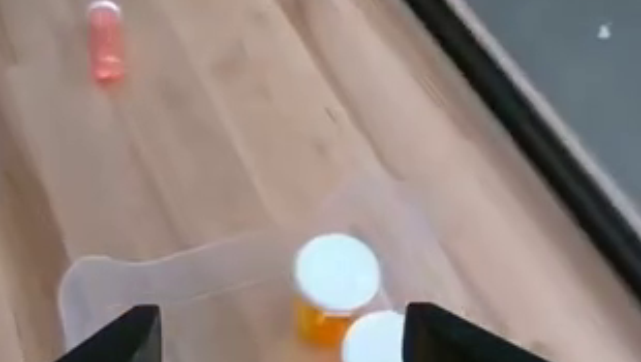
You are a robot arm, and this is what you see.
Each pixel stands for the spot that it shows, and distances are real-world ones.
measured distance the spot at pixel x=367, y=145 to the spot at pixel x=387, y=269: 98 millimeters.
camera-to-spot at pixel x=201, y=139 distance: 479 millimeters.
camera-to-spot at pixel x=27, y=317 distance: 392 millimeters.
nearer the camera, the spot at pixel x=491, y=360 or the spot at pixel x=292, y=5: The spot at pixel x=491, y=360.
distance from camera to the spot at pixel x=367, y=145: 492 millimeters.
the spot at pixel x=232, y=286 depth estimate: 421 millimeters.
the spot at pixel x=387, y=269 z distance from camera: 441 millimeters.
